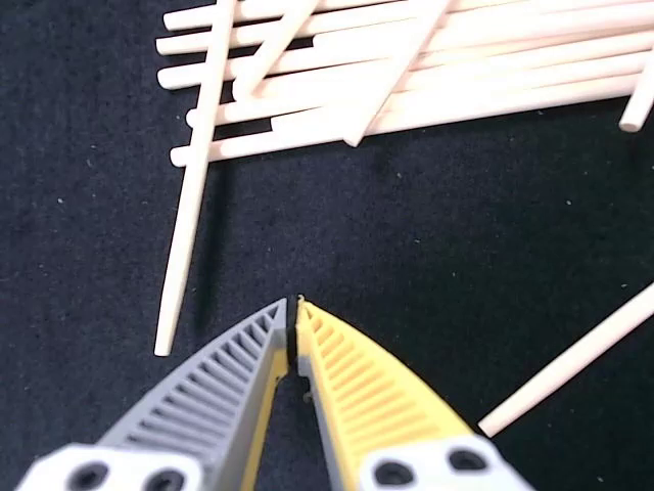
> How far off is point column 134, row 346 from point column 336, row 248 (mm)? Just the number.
67
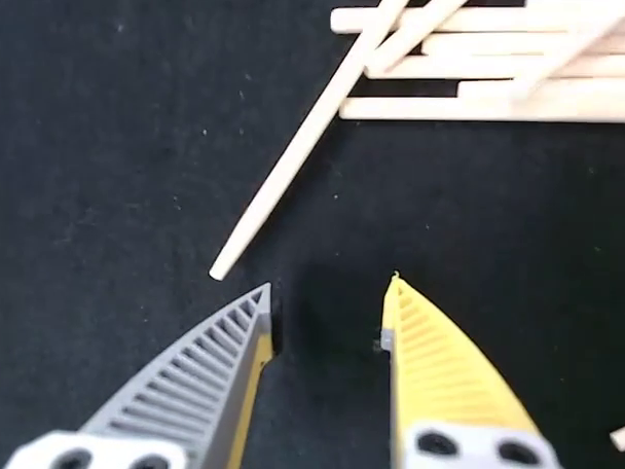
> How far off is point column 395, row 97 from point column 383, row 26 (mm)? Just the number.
18
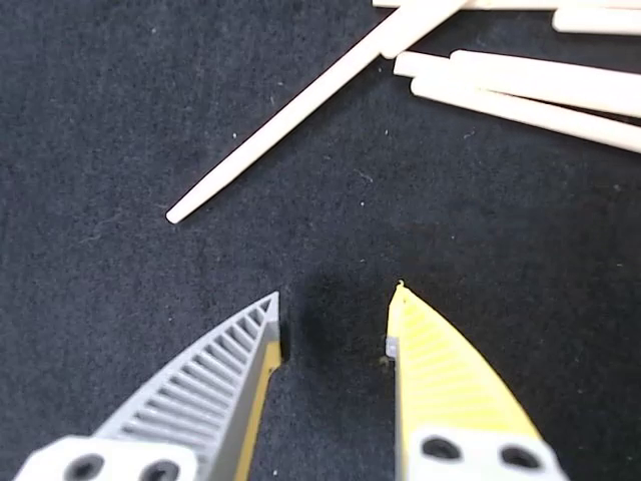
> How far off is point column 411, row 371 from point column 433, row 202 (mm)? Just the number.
49
